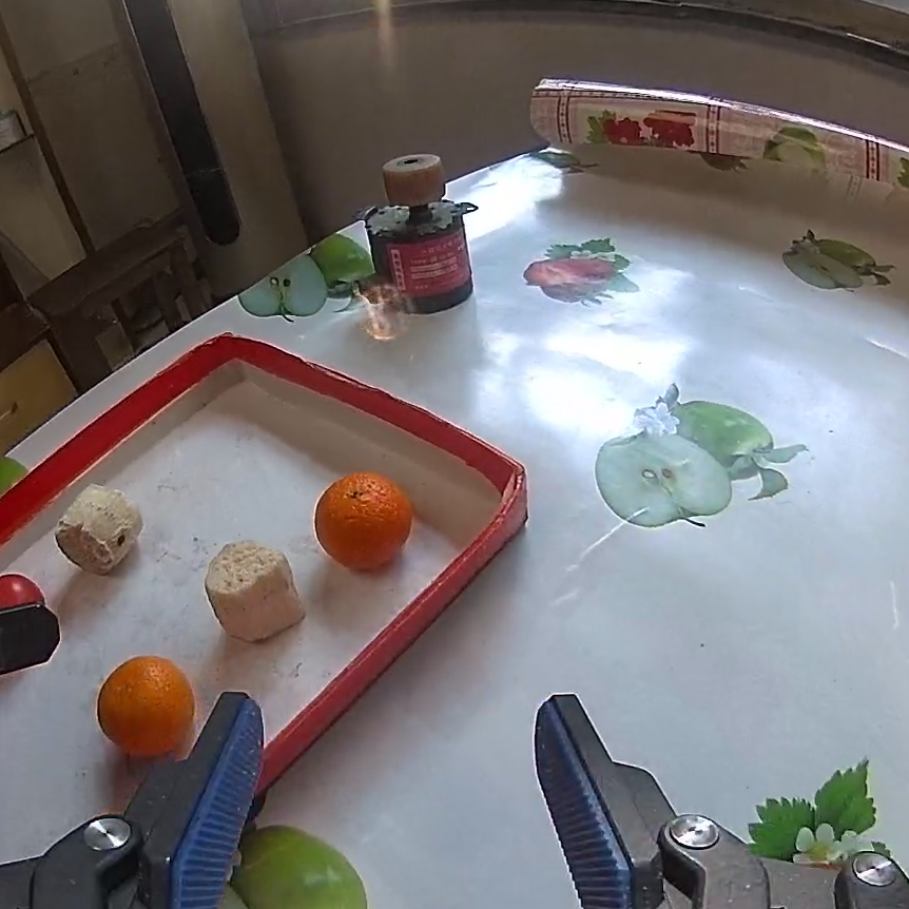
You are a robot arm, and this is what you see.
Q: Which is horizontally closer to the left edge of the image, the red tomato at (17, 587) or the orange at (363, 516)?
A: The red tomato
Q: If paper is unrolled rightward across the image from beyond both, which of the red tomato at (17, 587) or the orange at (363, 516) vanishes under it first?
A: The red tomato
